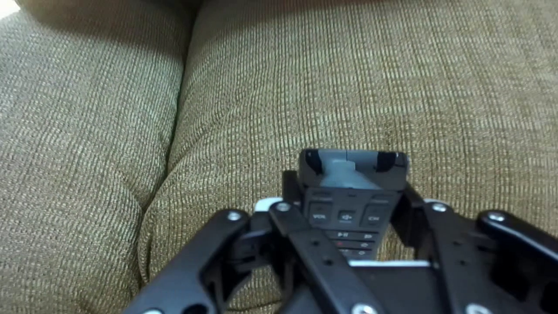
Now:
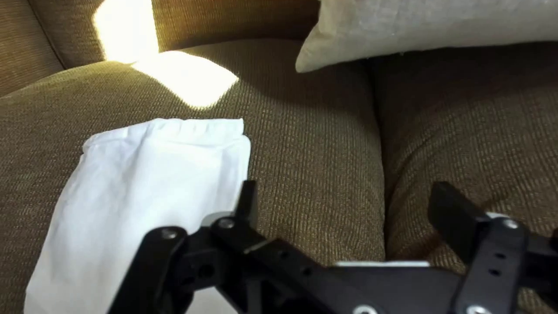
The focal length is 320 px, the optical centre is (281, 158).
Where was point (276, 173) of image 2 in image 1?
[30, 90]
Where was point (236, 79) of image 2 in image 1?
[16, 8]
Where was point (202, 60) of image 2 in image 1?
out of view
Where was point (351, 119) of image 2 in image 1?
[138, 48]
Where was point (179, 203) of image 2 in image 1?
out of view
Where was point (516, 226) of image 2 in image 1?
on the gripper
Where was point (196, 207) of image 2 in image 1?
out of view
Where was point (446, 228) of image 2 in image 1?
on the gripper
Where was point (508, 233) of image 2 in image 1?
on the gripper
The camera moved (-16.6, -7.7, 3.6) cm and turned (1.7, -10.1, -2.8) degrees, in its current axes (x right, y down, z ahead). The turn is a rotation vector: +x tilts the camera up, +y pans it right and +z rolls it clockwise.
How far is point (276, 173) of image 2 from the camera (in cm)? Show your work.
Same point in image 1: (30, 90)
Lens distortion: small
Without the rotation = (30, 90) rotated by (-1.7, 10.1, 2.8) degrees = (115, 97)
Disparity in x = 115 − 276 = -161 px
Pixels from centre = 115 − 281 = -166 px
Depth = (focal length × move right − pixels from centre × move ahead) / disparity = (320 × (-16.6) − (-166) × 3.6) / (-161) = (-5312 − (-597.6)) / (-161) = -4714.4 / (-161) = 29.3 cm
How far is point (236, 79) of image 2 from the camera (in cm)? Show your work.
Same point in image 1: (16, 8)
Lens distortion: small
Without the rotation = (16, 8) rotated by (-1.7, 10.1, 2.8) degrees = (108, 26)
Disparity in x = 108 − 236 = -128 px
Pixels from centre = 108 − 281 = -173 px
Depth = (focal length × move right − pixels from centre × move ahead) / disparity = (320 × (-16.6) − (-173) × 3.6) / (-128) = (-5312 − (-622.8)) / (-128) = -4689.2 / (-128) = 36.6 cm
